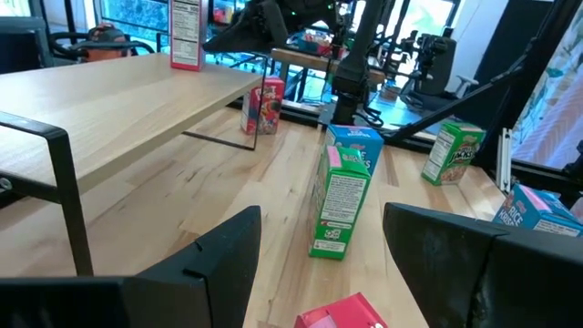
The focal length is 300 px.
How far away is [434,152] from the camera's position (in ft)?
1.967

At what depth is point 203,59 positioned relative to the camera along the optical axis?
456mm

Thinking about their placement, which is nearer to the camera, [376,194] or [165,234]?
[165,234]

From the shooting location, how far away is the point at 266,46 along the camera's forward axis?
0.411 metres

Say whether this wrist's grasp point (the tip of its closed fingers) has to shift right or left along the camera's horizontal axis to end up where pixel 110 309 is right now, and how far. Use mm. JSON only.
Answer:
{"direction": "left", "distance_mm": 33}

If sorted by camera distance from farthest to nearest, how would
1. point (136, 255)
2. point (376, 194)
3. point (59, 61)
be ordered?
point (59, 61) > point (376, 194) > point (136, 255)

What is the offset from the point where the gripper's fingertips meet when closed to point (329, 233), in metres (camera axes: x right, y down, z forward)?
(0.030, 0.057, 0.228)

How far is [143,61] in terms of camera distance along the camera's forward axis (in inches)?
17.56

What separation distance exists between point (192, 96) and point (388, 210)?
0.995ft

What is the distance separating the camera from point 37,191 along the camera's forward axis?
0.161 meters

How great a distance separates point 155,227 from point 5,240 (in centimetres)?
13.9

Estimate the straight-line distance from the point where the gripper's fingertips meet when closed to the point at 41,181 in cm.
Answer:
15.8

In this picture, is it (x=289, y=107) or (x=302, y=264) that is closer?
(x=302, y=264)

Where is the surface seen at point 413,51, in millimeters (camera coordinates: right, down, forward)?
(987, -964, 2440)

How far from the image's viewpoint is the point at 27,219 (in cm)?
32.9

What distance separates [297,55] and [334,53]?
25.7 centimetres

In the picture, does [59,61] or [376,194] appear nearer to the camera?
[376,194]

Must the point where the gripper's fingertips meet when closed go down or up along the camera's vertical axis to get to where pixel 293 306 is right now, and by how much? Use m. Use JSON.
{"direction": "down", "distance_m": 0.120}

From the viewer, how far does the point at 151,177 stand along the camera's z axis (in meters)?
0.443

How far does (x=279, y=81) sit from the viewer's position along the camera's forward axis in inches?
24.07

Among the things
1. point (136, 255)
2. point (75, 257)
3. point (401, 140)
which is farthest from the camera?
point (401, 140)

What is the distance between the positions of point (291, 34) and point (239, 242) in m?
0.424

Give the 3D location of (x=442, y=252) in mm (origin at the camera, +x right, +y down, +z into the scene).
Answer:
(36, 21, 71)

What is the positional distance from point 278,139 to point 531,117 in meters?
3.844

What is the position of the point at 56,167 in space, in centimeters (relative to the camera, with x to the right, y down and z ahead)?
(-12.4, 0.0, 15.2)

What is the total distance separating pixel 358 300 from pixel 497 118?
0.733 meters

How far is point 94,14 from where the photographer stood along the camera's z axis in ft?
13.174
